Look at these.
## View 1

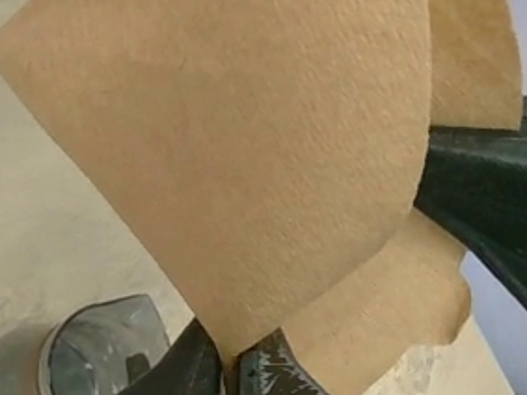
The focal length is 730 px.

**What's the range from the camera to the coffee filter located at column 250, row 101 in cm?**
10.5 cm

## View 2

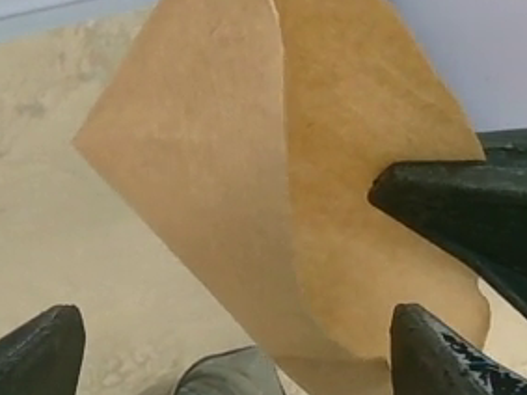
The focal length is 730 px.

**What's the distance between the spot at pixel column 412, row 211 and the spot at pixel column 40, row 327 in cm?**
7.7 cm

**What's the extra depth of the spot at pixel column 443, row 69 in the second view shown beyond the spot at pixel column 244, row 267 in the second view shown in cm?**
66.4 cm

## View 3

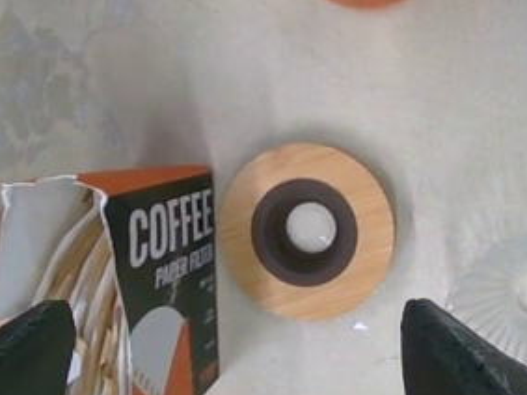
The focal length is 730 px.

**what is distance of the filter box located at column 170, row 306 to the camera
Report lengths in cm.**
38.2 cm

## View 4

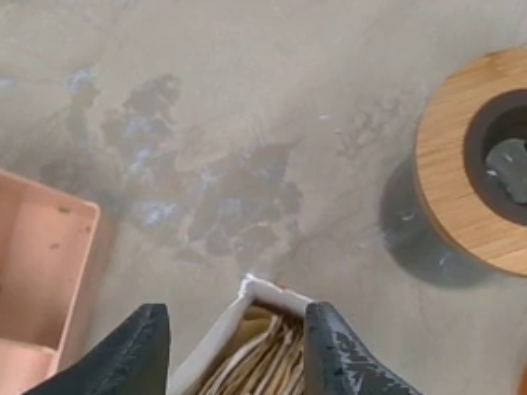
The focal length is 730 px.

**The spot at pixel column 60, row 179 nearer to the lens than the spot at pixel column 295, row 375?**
No

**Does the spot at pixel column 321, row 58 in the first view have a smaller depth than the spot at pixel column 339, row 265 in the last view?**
Yes

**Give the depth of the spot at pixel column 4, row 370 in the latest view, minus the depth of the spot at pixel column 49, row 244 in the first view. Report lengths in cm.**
-11.7 cm

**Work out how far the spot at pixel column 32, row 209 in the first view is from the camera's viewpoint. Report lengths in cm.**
52.2 cm

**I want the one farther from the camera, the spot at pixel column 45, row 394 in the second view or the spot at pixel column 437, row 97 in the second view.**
The spot at pixel column 437, row 97 in the second view

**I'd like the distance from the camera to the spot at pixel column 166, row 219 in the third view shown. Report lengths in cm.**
37.1 cm

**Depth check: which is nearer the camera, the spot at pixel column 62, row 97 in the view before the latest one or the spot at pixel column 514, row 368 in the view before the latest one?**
The spot at pixel column 514, row 368 in the view before the latest one

